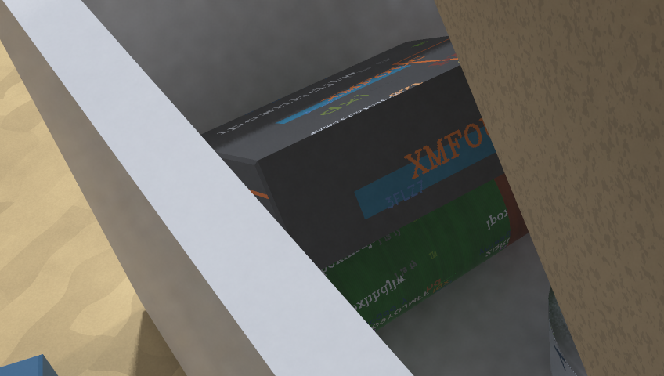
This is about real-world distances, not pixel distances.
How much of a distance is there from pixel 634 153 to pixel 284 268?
0.045m

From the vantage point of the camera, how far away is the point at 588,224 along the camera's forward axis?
0.426ft

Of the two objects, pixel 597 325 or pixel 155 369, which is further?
pixel 155 369

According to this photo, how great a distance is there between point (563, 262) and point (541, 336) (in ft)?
0.500

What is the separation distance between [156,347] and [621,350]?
0.731 feet

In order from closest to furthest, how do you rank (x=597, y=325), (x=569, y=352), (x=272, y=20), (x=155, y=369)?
(x=597, y=325)
(x=569, y=352)
(x=272, y=20)
(x=155, y=369)

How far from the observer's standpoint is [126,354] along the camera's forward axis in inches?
12.76

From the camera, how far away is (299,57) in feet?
0.987

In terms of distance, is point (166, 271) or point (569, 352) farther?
point (569, 352)

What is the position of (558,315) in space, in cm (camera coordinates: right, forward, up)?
(6.4, 25.4, -3.6)

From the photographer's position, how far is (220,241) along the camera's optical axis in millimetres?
110

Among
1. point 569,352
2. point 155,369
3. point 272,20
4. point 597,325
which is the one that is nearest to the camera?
point 597,325

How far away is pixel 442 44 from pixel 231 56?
71 mm

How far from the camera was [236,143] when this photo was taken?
225 millimetres

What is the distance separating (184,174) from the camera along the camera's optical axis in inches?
4.75

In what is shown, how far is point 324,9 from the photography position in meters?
0.296

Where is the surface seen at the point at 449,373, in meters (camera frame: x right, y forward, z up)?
(0.037, 0.286, -0.059)

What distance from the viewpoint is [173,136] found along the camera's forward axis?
12.7 cm

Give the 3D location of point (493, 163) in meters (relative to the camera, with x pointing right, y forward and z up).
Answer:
(0.039, 0.216, 0.006)

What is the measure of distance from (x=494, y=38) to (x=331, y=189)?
6.4cm

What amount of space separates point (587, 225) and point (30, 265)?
287 mm

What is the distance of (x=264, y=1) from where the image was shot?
282mm
